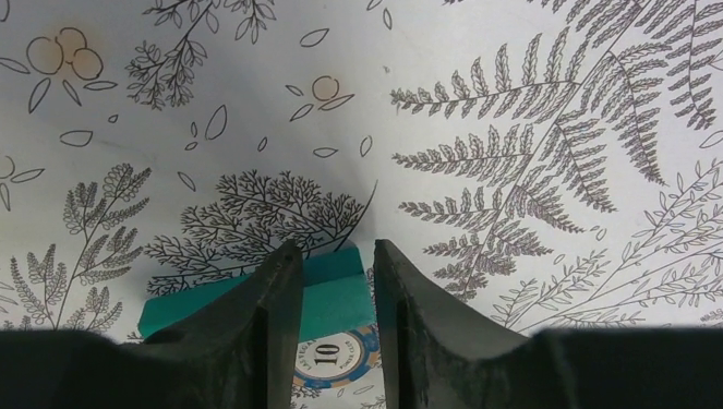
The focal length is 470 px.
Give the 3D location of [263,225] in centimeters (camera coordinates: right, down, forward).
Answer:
(-3.2, 0.7, 15.0)

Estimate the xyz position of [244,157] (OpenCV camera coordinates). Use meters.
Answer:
(-0.034, -0.014, 0.137)

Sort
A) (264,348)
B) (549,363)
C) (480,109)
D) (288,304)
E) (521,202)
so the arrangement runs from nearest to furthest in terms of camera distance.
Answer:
(549,363), (264,348), (288,304), (480,109), (521,202)

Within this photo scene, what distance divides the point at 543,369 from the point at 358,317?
0.120 metres

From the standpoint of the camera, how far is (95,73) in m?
0.119

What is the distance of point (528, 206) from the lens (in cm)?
16.2

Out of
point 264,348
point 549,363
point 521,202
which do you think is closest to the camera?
point 549,363

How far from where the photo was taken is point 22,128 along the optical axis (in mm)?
123

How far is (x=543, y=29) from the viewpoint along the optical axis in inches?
5.15

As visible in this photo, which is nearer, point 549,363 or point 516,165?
point 549,363

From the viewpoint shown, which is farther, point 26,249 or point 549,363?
point 26,249

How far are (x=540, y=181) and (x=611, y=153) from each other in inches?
0.95

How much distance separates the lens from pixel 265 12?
0.117m

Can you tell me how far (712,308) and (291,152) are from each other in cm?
19.1

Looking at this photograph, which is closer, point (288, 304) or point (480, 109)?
point (288, 304)

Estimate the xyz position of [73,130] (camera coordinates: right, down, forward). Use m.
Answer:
(-0.079, -0.020, 0.125)

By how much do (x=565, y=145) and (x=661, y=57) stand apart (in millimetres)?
36

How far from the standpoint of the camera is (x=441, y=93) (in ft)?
0.446

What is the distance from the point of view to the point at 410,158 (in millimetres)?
146

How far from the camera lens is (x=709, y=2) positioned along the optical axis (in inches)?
5.27

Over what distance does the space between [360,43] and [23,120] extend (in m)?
0.093

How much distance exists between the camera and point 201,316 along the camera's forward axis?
0.086 metres

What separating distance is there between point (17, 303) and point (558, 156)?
0.185 m
